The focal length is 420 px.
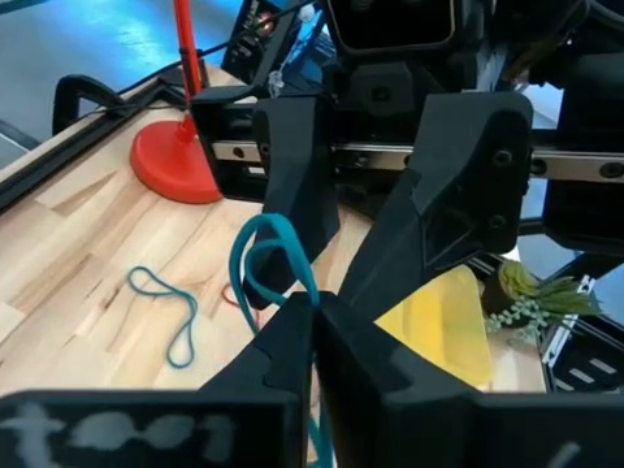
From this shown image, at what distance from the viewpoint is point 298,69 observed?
2530 mm

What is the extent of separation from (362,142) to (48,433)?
0.511 ft

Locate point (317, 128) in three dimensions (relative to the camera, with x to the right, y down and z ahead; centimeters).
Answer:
(0.2, -3.9, 15.6)

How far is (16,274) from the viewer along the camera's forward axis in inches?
15.14

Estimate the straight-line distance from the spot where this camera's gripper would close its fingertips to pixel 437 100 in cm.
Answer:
7.5

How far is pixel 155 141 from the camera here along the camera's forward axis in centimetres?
56.6

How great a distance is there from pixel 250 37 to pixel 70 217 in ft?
7.525

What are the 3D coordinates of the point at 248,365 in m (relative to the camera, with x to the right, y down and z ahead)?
(-0.010, 0.021, 0.067)

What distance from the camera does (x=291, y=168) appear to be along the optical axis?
0.486ft

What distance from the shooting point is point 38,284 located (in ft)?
1.277

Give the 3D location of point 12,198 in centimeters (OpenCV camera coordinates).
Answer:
(-32.3, -3.9, 42.6)

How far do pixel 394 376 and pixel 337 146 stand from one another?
122 millimetres

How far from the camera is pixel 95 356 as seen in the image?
0.371 m

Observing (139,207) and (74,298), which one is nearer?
(74,298)

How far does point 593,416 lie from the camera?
0.126 feet

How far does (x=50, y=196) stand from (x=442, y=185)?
0.475 m

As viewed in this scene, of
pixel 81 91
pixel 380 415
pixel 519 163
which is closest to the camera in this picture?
pixel 380 415

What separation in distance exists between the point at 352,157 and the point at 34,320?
0.352 m

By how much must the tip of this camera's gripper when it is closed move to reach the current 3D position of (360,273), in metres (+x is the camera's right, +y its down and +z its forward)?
(0.012, -0.010, 0.004)

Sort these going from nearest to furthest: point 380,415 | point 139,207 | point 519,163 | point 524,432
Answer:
1. point 524,432
2. point 380,415
3. point 519,163
4. point 139,207

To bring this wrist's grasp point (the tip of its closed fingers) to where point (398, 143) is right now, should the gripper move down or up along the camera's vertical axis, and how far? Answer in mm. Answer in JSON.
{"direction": "up", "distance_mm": 55}

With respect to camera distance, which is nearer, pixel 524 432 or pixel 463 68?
pixel 524 432

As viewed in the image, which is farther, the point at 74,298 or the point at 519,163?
the point at 74,298

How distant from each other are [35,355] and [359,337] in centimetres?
37.8

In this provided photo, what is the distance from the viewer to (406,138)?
0.167 m

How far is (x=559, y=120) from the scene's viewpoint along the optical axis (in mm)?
148

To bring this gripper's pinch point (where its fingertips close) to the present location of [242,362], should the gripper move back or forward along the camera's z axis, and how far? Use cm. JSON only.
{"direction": "back", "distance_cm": 4.2}
